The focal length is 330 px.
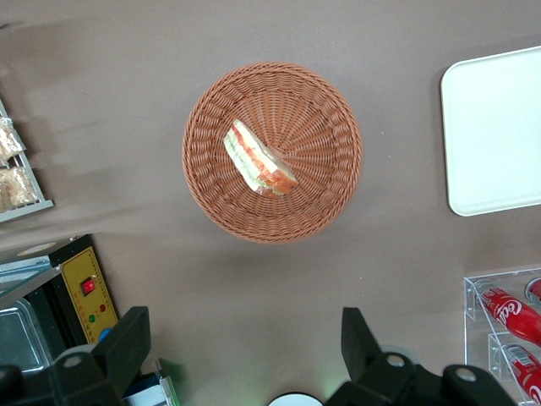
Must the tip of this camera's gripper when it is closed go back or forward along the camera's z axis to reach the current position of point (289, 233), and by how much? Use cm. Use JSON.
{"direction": "forward", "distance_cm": 40.1}

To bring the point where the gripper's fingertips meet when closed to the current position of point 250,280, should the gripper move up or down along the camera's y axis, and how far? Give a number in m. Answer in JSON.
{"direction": "down", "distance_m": 0.091}

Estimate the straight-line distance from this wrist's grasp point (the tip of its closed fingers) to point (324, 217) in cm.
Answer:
40.6

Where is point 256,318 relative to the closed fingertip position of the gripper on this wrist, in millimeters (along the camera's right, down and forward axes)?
(-21, 172, 500)

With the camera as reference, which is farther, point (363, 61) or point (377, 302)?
point (377, 302)

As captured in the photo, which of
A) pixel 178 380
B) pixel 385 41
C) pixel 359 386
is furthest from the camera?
pixel 178 380

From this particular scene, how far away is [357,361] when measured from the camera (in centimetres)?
11.9

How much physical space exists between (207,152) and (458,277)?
52.8cm

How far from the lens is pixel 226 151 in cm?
58.0

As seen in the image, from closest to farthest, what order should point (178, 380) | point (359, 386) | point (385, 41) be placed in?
point (359, 386) → point (385, 41) → point (178, 380)

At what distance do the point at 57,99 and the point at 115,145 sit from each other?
4.93 inches

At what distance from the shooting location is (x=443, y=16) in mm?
525

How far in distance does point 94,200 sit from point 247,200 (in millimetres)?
293

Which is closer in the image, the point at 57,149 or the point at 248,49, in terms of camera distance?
the point at 248,49

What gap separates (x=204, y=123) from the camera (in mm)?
545

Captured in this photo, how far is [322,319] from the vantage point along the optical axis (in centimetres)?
65.8

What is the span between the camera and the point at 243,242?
2.056 feet

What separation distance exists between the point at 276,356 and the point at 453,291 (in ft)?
1.236

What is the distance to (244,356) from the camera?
684 millimetres

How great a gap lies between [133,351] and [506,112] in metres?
0.657

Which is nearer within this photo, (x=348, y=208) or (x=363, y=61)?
(x=363, y=61)

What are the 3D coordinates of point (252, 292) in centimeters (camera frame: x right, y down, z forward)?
(-4.1, 16.8, 65.0)

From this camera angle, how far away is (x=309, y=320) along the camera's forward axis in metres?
0.660

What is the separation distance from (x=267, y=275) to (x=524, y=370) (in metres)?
0.465

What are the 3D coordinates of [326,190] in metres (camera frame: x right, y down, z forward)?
(0.095, -0.029, 0.576)

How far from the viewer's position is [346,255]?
2.053ft

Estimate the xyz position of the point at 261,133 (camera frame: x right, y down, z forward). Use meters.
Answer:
(-0.019, -0.128, 0.568)
